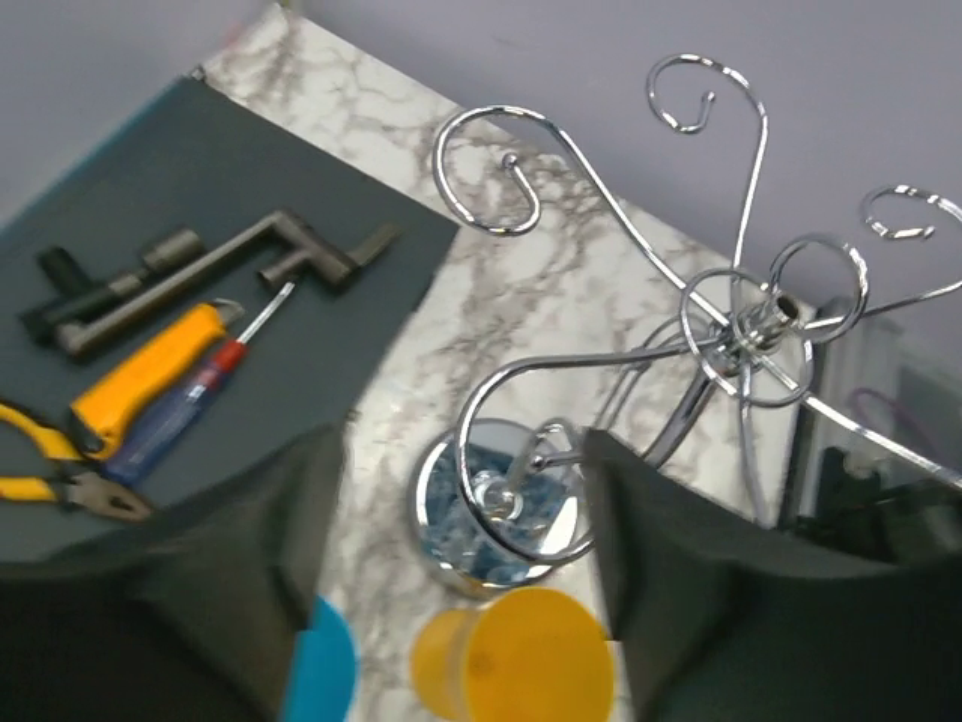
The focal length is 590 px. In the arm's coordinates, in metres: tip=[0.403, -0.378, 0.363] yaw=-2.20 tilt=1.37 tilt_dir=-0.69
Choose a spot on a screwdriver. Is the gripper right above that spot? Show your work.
Screwdriver: pixel (161, 424)
Where the gripper would land: (360, 597)
Gap right in the picture ≈ -0.146 m
Gap up in the picture ≈ 0.098 m
Picture right, in the arm's axes = (cos(yaw), sin(yaw)) = (cos(-2.20), sin(-2.20)) = (-0.589, -0.808)
Picture up, in the arm's axes = (-sin(yaw), cos(yaw)) = (0.808, -0.589)
Move = gap right · picture right + gap up · picture up = -0.146 · (-0.589, -0.808) + 0.098 · (0.808, -0.589) = (0.165, 0.060) m
Target = tip + move = (0.403, -0.378) + (0.165, 0.060) = (0.568, -0.318) m
Length of the move = √(0.165² + 0.060²) = 0.176 m
Lined up (within 0.02 m)? 0.176 ≥ 0.02, so no
